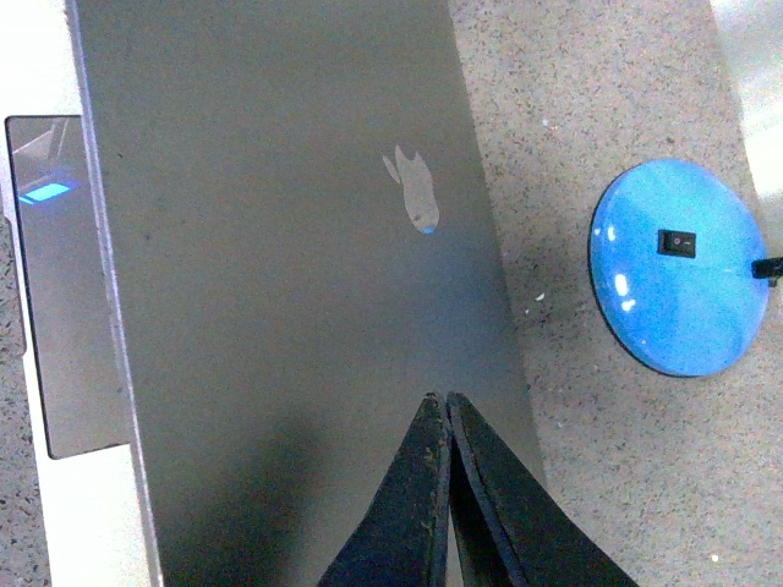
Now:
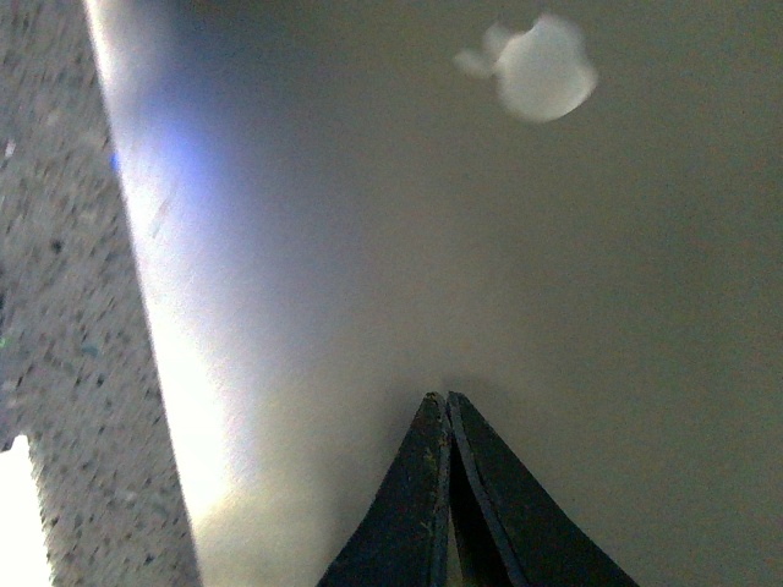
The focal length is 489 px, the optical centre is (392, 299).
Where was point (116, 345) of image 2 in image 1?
[1, 410]
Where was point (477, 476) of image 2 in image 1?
on the gripper
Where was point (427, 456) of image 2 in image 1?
on the gripper
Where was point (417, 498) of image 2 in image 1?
on the gripper
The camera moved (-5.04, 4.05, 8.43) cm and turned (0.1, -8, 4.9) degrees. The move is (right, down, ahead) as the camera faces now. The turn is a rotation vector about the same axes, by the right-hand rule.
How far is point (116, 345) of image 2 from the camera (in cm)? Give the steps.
Match in image 1: (1, 410)
Lens distortion: small
Without the rotation = (1, 410) rotated by (-0.1, 8, -4.9) degrees = (112, 428)
Shift in y = 428 - 345 = 83 px
Pixels from centre = 428 - 299 = 129 px
Depth = (focal length × move down - pixels from centre × move ahead) / shift = (489 × 4.05 - 129 × 8.43) / 83 = (1980.45 - 1087.47) / 83 = 892.98 / 83 = 10.8 cm
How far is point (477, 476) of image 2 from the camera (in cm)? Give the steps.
Match in image 1: it moves with the camera, so can't triangulate
Depth ≈ 7.4 cm
